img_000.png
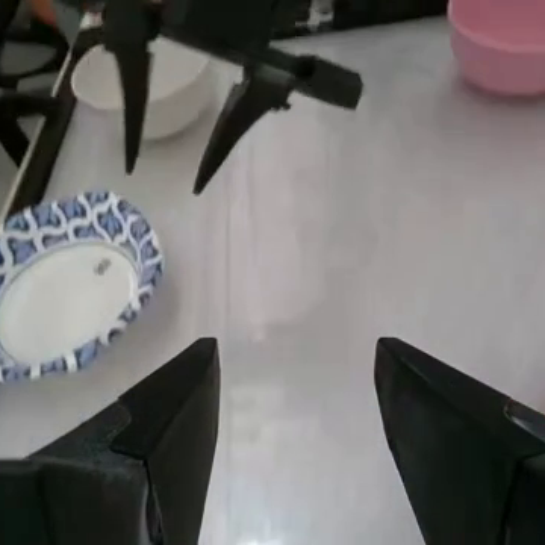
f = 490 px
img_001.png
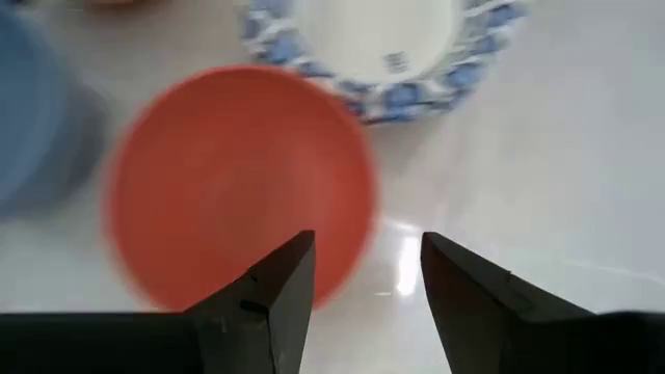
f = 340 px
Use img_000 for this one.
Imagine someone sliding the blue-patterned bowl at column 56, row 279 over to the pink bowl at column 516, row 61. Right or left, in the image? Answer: Right
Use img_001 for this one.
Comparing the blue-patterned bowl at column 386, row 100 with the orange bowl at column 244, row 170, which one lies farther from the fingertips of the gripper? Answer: The orange bowl
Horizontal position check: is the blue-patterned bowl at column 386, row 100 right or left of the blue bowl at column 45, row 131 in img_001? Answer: Right
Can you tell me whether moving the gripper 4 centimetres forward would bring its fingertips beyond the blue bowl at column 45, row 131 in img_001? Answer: Nope
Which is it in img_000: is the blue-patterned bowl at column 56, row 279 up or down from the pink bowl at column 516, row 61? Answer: Down
